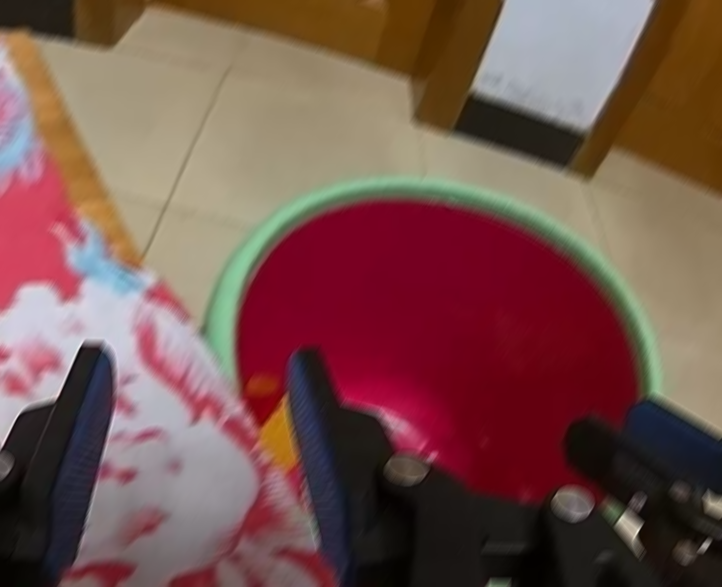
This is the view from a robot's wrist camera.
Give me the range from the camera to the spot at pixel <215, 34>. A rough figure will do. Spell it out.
one hundred thirty-four centimetres
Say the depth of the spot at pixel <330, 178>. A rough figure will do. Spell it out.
one hundred thirteen centimetres
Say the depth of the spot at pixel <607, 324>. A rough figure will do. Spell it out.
thirty-two centimetres
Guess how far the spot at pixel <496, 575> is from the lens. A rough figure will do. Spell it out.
eight centimetres
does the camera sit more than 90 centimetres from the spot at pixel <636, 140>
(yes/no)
yes
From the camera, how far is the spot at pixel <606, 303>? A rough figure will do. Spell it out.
thirty-two centimetres
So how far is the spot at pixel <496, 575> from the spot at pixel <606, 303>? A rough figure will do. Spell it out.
twenty-eight centimetres
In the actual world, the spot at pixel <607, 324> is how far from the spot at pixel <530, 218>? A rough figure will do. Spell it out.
eight centimetres
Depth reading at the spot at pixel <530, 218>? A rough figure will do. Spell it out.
thirty-five centimetres
